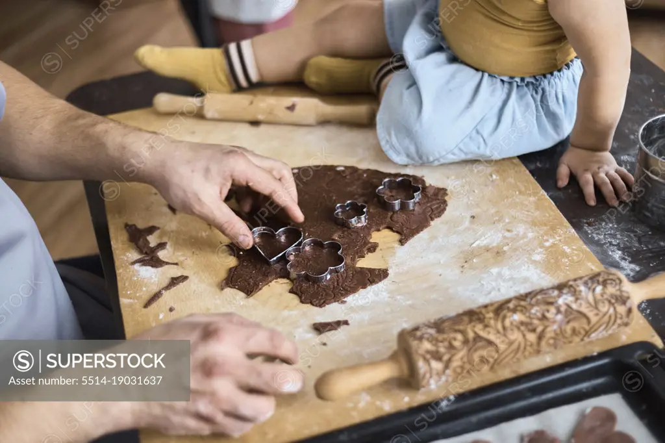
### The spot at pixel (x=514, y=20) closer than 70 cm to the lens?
no

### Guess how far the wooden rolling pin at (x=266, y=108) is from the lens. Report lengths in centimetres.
125.5

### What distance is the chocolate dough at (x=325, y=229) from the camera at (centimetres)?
108.6

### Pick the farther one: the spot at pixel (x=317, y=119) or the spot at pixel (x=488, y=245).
spot at pixel (x=317, y=119)

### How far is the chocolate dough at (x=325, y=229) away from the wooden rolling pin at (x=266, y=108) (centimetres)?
24.4

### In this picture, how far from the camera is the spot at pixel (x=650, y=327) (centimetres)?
95.1

